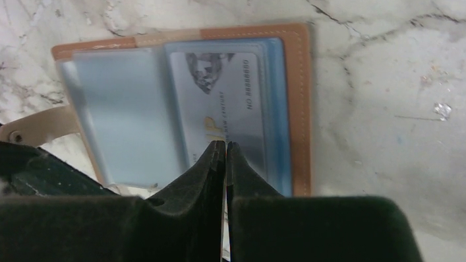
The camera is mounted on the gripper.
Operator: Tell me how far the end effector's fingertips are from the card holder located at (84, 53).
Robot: The distance from the fingertips to the card holder located at (84, 53) is 101 millimeters.
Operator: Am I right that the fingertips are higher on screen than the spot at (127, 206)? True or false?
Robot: True.
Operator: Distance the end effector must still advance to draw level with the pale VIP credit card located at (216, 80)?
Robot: Counting only the direction the gripper points, the pale VIP credit card located at (216, 80) is ahead of the jaw tips by 29 millimeters.
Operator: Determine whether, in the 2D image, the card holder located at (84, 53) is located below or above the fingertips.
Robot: The card holder located at (84, 53) appears above the fingertips in the 2D image.
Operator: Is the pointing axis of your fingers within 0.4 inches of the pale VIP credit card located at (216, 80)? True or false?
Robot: false
